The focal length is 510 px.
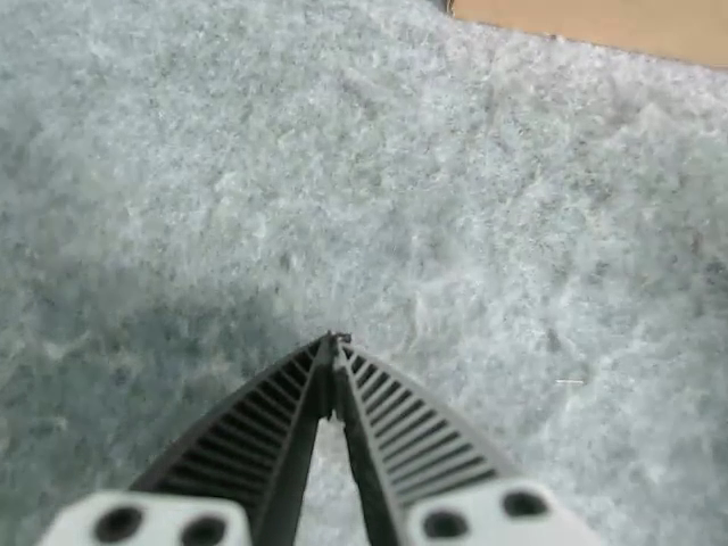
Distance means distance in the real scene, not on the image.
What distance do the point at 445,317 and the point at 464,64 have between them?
0.309 feet

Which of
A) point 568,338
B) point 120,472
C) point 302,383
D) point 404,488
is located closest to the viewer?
point 404,488

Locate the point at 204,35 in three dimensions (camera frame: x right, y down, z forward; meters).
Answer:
(-0.056, -0.082, 0.179)

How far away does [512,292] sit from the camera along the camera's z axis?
164 millimetres

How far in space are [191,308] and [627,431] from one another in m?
0.136

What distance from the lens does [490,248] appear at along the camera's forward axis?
0.168 meters

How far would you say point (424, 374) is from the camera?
0.505 ft

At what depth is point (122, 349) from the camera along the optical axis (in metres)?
0.148

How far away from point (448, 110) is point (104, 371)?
138 mm

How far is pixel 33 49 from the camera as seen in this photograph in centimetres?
17.2

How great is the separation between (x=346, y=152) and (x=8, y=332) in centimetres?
11.4

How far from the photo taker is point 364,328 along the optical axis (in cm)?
15.6

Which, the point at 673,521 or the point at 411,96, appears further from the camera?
the point at 411,96

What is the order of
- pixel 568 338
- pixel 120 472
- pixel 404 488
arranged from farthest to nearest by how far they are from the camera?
1. pixel 568 338
2. pixel 120 472
3. pixel 404 488

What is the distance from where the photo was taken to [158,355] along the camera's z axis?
148 millimetres

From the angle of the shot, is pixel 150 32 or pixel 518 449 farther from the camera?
pixel 150 32

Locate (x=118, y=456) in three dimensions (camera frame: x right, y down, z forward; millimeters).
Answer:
(-67, 50, 140)

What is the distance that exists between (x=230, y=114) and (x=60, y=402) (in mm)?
101

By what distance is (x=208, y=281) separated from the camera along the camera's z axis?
0.156m

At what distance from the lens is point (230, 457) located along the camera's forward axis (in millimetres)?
89

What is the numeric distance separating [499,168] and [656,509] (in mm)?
115

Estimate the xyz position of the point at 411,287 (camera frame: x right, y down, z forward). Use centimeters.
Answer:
(1.4, 0.5, 16.1)

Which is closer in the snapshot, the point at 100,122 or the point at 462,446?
the point at 462,446
